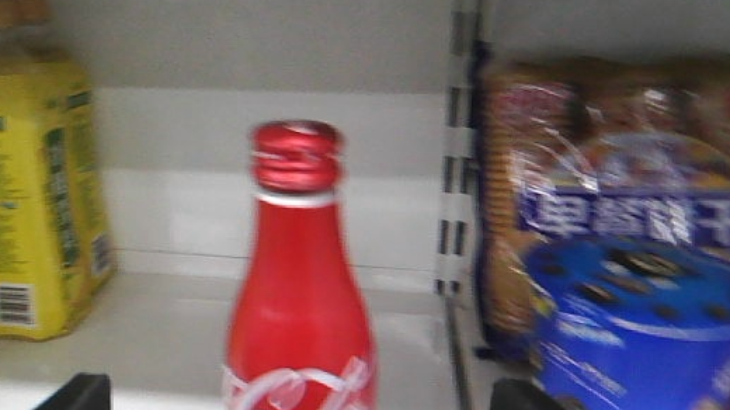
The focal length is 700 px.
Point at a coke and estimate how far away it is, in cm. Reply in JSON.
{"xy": [296, 403], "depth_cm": 22.1}
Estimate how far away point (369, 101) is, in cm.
50.0
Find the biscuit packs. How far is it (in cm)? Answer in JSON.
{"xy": [642, 218], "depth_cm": 40.9}
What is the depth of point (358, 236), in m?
0.543
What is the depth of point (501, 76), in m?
0.428
